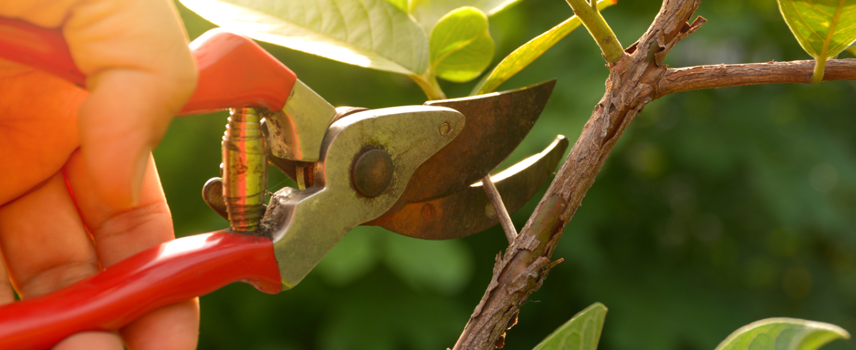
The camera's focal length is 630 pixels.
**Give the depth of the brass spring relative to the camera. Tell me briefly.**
The camera is 0.155 m from the brass spring.

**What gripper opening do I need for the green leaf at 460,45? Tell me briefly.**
The green leaf at 460,45: about 0.021 m.

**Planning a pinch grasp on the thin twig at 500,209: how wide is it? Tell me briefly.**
About 0.003 m.

